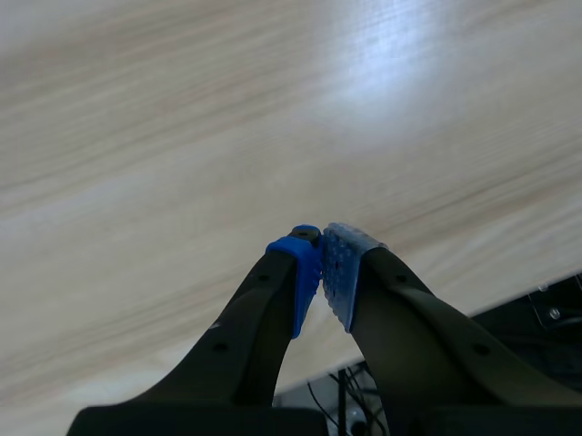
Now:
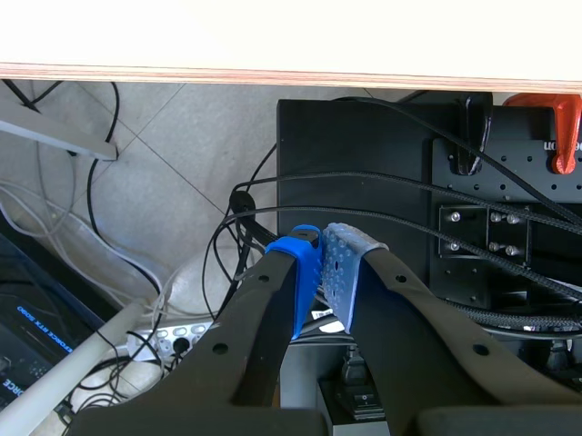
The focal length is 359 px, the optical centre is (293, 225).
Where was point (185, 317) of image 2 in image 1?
hidden
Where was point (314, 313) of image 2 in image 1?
hidden
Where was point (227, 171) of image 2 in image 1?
hidden
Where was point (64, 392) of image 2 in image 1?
out of view
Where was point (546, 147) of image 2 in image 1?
out of view
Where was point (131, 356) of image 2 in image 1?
out of view
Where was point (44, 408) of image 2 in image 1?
out of view
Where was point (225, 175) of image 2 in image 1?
hidden
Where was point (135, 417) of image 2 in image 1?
on the gripper
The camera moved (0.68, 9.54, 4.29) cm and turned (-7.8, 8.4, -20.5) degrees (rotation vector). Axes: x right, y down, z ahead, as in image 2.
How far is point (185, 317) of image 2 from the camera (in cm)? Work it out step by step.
In image 1: hidden, so can't triangulate
Depth ≈ 86.2 cm
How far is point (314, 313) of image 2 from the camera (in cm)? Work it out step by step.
In image 1: hidden, so can't triangulate
Depth ≈ 37.1 cm
